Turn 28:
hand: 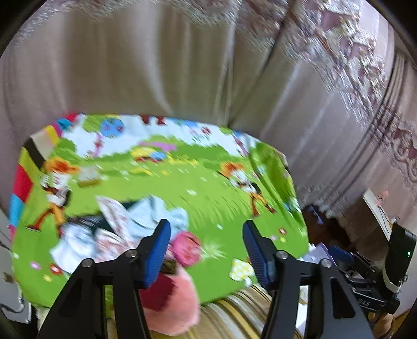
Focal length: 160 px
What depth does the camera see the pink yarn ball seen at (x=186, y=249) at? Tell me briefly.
Around 286 millimetres.

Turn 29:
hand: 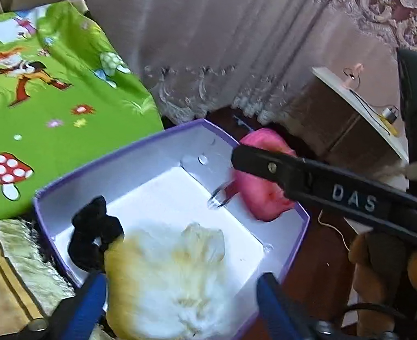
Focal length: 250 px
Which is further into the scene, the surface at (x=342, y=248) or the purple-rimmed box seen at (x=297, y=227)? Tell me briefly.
The surface at (x=342, y=248) is the farther one.

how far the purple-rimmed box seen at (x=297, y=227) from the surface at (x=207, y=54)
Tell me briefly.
Somewhere around 870 millimetres.

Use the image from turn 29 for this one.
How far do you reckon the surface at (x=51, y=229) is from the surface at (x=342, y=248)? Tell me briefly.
~1576 millimetres

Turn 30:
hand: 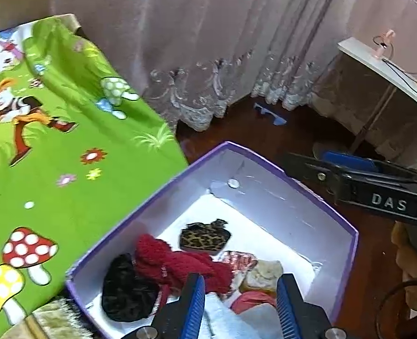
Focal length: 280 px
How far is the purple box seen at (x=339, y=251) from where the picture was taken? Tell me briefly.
Looks like 375 millimetres.

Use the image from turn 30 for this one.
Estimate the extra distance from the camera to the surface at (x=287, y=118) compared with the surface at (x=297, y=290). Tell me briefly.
Approximately 1769 millimetres.

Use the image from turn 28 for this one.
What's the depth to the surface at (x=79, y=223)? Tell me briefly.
Maybe 226 millimetres.

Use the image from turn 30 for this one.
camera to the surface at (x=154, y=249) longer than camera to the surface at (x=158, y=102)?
Nope

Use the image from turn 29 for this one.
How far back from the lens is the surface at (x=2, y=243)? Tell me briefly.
Looks like 136 millimetres.

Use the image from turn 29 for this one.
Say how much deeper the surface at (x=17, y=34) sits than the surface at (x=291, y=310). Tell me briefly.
Roughly 345 millimetres farther from the camera.

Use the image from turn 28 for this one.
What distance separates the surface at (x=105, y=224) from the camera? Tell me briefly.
250 millimetres or so.

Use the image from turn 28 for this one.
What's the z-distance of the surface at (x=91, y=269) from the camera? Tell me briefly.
It's roughly 56 millimetres from the lens.

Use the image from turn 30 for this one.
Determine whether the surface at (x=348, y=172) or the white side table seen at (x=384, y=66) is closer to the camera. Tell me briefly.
Closer: the surface at (x=348, y=172)

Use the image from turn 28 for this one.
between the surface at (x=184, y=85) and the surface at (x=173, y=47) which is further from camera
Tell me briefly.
The surface at (x=184, y=85).

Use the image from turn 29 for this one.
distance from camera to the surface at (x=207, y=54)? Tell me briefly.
It's about 1007 millimetres away.

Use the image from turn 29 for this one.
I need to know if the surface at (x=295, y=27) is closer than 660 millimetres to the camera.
Nope

